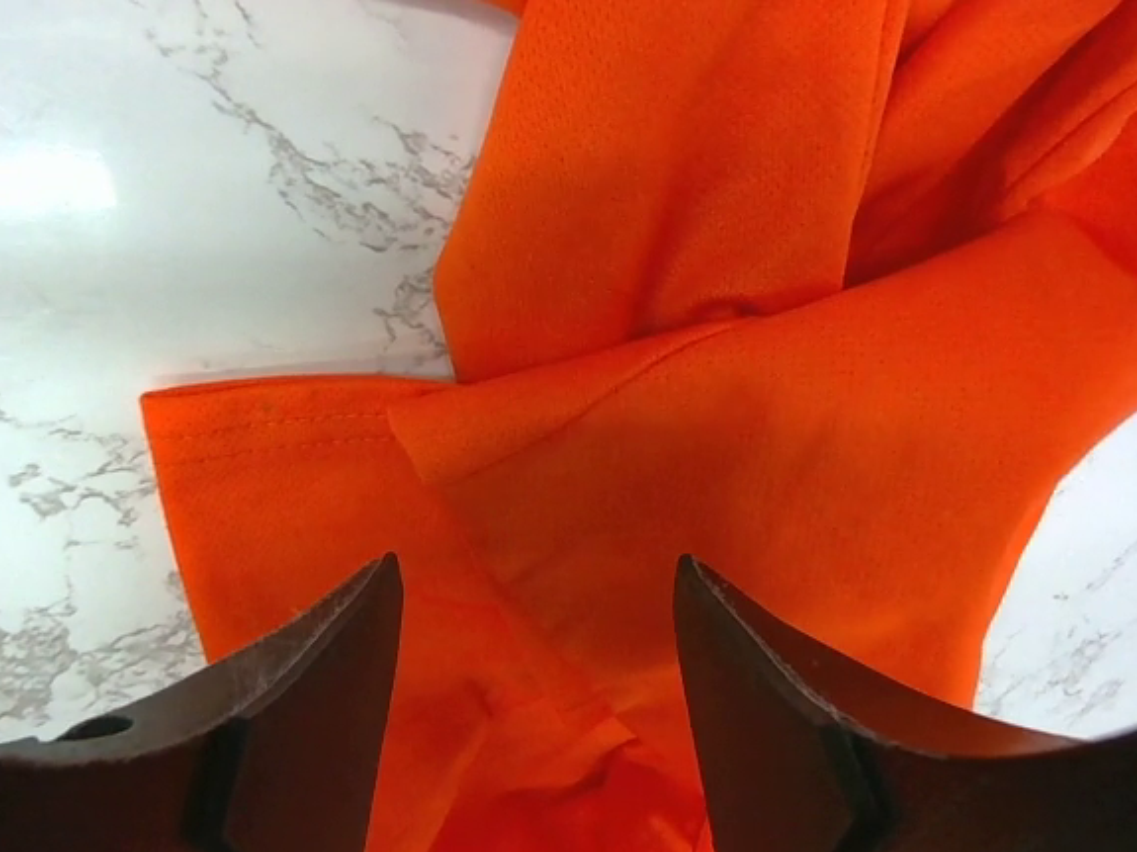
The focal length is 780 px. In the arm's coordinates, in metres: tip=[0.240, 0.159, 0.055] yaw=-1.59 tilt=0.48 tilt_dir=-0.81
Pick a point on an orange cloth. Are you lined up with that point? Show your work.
Orange cloth: pixel (809, 277)
Where the gripper would land: (520, 561)
Offset right in the image ≈ 0.057 m
Offset up in the image ≈ 0.052 m
Image right, in the arm's axes = (cos(yaw), sin(yaw)) = (cos(-1.59), sin(-1.59)) = (-0.019, -1.000)
Image up, in the arm's axes = (-sin(yaw), cos(yaw)) = (1.000, -0.019)
Move = offset right × image right + offset up × image up = 0.057 × (-0.019, -1.000) + 0.052 × (1.000, -0.019) = (0.051, -0.058) m
Goal = tip + move = (0.240, 0.159) + (0.051, -0.058) = (0.291, 0.101) m
Distance to move = √(0.051² + (-0.058)²) = 0.077 m
Lined up (within 0.02 m)? 0.077 ≥ 0.02, so no
